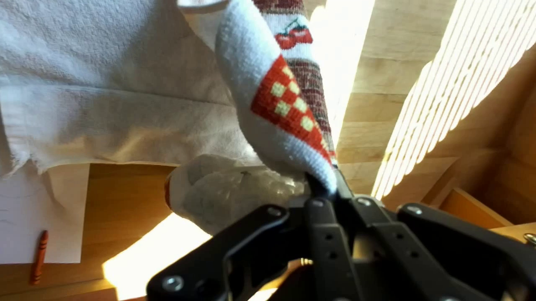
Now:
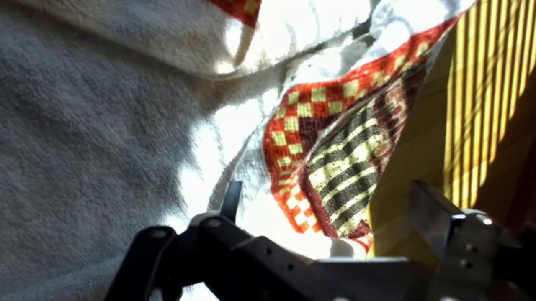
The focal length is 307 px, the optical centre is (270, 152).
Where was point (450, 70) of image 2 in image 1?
[409, 93]
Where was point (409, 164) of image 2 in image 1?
[366, 135]
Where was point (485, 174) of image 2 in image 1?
[412, 168]
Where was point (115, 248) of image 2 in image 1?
[218, 101]
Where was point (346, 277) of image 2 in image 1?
on the gripper
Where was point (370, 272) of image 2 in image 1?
on the gripper
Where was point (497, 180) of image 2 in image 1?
[418, 176]
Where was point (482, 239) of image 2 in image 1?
on the gripper
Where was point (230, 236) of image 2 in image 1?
on the gripper
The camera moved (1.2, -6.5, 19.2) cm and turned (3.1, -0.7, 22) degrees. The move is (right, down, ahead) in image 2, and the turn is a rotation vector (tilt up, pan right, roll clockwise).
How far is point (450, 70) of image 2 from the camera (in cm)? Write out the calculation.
Match in image 1: (409, 93)
Lens distortion: small
Corrected for the turn = (409, 93) rotated by (-3.1, 0.7, -22) degrees = (383, 62)
Parallax in x = 383 - 450 = -67 px
Pixels from centre = 383 - 270 = 113 px
Depth = (focal length * move right - pixels from centre * move ahead) / parallax = (307 * 1.2 - 113 * 19.2) / (-67) = (368.4 - 2169.6) / (-67) = -1801.2 / (-67) = 26.9 cm
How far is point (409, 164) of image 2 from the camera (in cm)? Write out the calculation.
Match in image 1: (366, 135)
Lens distortion: small
Corrected for the turn = (366, 135) rotated by (-3.1, 0.7, -22) degrees = (359, 116)
Parallax in x = 359 - 409 = -50 px
Pixels from centre = 359 - 270 = 89 px
Depth = (focal length * move right - pixels from centre * move ahead) / parallax = (307 * 1.2 - 89 * 19.2) / (-50) = (368.4 - 1708.8) / (-50) = -1340.4 / (-50) = 26.8 cm
